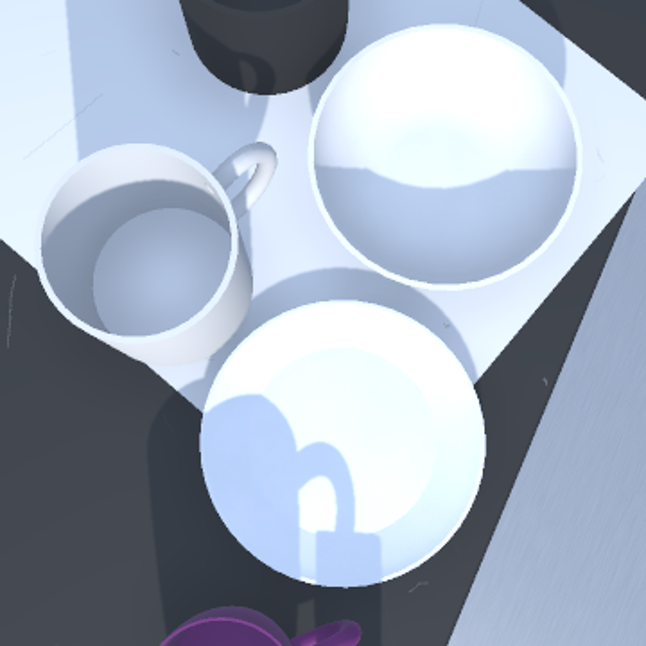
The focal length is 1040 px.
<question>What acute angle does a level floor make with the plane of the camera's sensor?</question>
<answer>Approximately 8 deg</answer>
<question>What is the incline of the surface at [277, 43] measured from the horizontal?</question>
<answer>Approximately 90 deg</answer>
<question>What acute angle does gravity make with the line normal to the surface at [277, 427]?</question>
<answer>Approximately 0 deg</answer>
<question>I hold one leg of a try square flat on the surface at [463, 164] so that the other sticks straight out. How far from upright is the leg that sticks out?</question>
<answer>Approximately 0 deg</answer>
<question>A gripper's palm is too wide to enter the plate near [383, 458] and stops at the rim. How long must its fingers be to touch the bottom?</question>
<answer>Approximately 1.0 cm</answer>
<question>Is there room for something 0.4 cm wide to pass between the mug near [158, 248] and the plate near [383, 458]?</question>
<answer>Yes</answer>
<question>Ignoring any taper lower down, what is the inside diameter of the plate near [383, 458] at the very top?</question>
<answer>Approximately 14.7 cm</answer>
